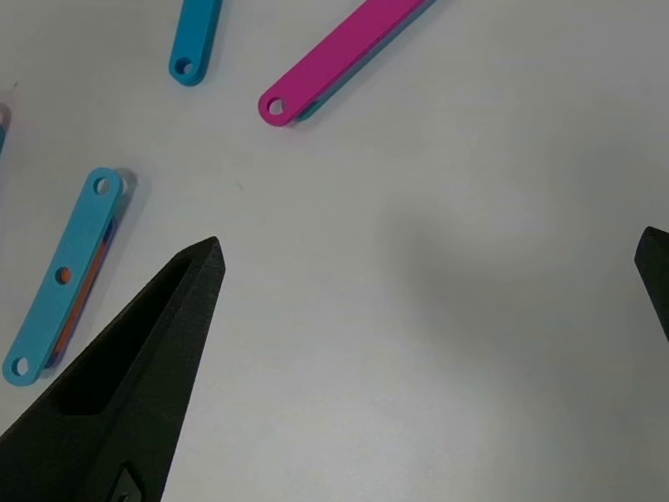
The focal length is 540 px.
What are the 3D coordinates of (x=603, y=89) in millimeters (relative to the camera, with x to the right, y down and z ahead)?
(130, -78, 251)

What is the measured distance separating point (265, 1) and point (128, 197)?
0.129m

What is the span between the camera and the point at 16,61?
33.2 centimetres

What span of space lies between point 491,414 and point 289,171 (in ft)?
0.508

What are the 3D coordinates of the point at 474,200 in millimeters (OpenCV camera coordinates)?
(68, -25, 257)

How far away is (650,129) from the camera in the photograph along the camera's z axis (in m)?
0.242

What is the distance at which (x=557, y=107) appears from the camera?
255 millimetres

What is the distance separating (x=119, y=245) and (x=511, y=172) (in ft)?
0.674

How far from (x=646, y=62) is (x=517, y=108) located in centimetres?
6.5

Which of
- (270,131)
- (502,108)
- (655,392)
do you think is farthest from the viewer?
(270,131)

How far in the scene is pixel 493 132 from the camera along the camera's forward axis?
260 millimetres

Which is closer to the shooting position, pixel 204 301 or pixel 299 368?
pixel 204 301

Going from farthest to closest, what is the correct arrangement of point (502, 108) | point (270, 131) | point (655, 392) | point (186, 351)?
point (270, 131)
point (502, 108)
point (655, 392)
point (186, 351)

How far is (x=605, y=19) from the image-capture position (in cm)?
25.6

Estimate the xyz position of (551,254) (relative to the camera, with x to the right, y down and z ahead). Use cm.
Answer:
(10.2, 0.2, 24.4)

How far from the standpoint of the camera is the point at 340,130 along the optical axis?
0.916 feet

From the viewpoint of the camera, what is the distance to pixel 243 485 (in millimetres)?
260

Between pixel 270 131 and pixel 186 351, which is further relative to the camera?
pixel 270 131

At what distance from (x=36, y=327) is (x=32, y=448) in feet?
0.789

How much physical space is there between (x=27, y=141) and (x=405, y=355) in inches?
9.55

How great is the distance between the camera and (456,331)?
248mm

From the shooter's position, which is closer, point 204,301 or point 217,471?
point 204,301

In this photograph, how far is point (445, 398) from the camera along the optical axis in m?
0.244
